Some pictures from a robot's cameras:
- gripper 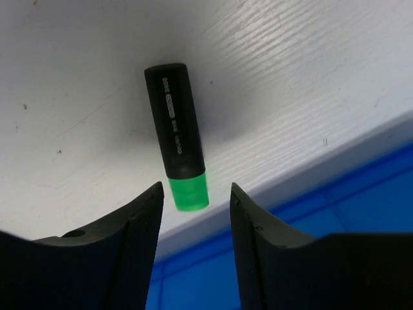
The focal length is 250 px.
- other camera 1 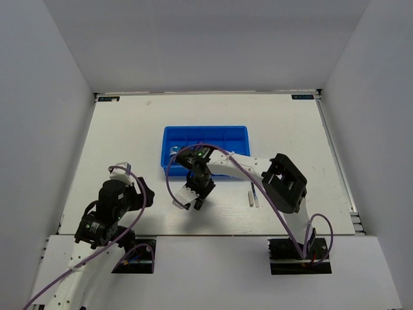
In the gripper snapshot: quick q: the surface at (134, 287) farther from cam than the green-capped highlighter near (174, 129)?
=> nope
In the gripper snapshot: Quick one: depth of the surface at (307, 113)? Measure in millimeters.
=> 167
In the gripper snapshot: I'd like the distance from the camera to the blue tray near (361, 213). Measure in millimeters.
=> 171
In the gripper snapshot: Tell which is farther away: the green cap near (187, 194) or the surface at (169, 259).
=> surface at (169, 259)
